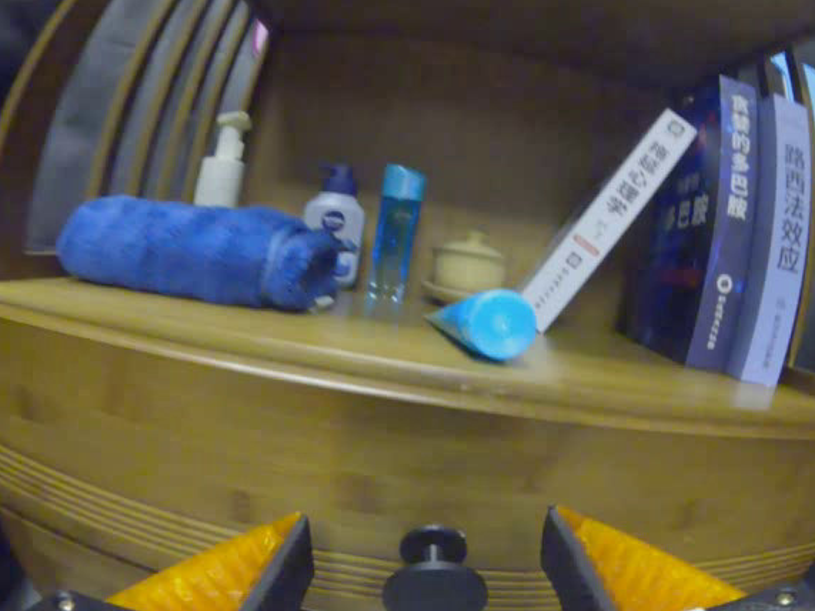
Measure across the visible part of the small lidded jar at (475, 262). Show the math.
Physical span: about 6.9 cm
Edges: (430, 275), (503, 255)
Span in pixels = sqrt((503 - 430)^2 + (275 - 255)^2) = 76 px
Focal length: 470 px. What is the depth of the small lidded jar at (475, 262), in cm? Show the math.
Distance = focal length * physical span / span in pixels = 470 * 6.9 / 76 = 42.7 cm
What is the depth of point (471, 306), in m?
0.201
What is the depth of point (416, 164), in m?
0.487
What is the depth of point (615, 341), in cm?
38.9
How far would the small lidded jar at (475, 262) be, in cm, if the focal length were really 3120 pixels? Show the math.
Distance = focal length * physical span / span in pixels = 3120 * 6.9 / 76 = 283.3 cm
